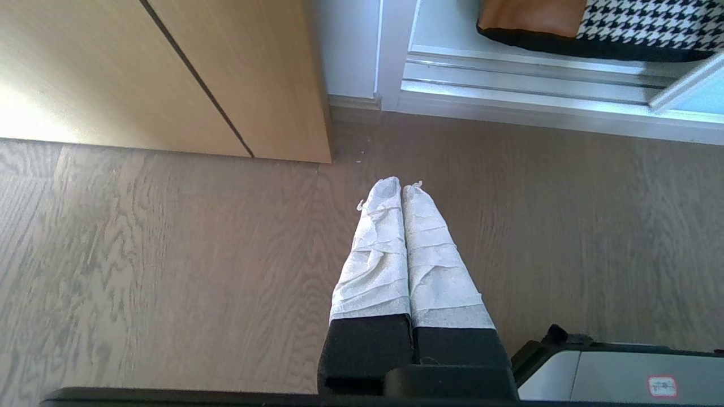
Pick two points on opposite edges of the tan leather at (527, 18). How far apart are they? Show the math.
Real size ≈ 18.4 cm
Edge pixels: (479, 18), (582, 18)
Apparent size = 582 - 479 = 103 px
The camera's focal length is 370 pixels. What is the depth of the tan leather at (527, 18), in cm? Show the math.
Depth = focal length × real size / apparent size = 370 × 18.4 / 103 = 66.1 cm
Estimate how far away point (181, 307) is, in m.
0.681
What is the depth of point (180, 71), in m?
0.469
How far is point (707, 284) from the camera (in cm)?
71.7
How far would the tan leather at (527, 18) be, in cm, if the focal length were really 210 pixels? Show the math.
Depth = focal length × real size / apparent size = 210 × 18.4 / 103 = 37.5 cm
